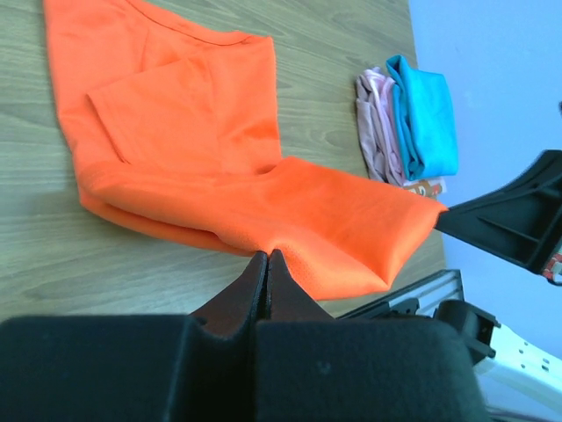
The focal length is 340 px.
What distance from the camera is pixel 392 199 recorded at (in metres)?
0.292

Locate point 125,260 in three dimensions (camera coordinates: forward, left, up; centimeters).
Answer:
(29.5, 13.6, -3.9)

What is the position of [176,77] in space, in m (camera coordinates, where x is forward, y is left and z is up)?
(0.328, 0.103, 0.132)

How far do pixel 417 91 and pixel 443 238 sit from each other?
0.376m

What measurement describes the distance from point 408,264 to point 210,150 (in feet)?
1.493

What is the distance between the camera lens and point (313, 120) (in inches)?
19.32

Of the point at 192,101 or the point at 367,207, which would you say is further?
the point at 192,101

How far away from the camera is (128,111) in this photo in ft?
0.966

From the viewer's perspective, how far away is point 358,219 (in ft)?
0.920

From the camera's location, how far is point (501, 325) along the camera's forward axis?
463mm

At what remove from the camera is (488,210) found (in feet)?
0.928

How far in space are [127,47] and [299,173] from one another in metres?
0.198

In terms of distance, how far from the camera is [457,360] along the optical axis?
0.100 feet

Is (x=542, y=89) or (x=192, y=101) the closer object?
(x=192, y=101)

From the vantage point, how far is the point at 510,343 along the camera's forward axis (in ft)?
1.465

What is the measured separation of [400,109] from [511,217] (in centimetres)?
30.7

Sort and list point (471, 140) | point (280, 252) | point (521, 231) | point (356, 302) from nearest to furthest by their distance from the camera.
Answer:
point (280, 252) < point (521, 231) < point (356, 302) < point (471, 140)

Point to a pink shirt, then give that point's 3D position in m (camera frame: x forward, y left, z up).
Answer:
[376,123], at (0.555, -0.150, 0.148)
